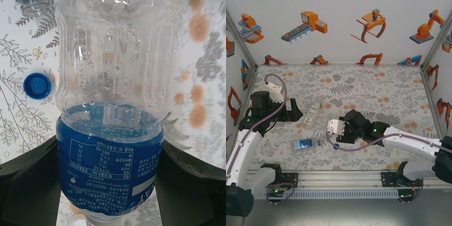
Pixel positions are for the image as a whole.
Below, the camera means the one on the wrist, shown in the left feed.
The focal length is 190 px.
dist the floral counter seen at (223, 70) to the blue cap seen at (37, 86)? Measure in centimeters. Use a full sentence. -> The segment joining the floral counter seen at (223, 70) and the blue cap seen at (37, 86) has a length of 31.4 centimeters.
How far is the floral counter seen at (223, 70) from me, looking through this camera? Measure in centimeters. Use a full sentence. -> In this image, the depth of the floral counter seen at (223, 70) is roughly 33.1 centimeters.
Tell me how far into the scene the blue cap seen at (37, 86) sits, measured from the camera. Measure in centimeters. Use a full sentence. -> Looking through the camera, the blue cap seen at (37, 86) is about 21.9 centimeters away.
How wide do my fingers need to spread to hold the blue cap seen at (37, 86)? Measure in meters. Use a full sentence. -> The width of the blue cap seen at (37, 86) is 0.031 meters.
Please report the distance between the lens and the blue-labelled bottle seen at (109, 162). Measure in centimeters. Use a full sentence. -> The depth of the blue-labelled bottle seen at (109, 162) is 9.2 centimeters.
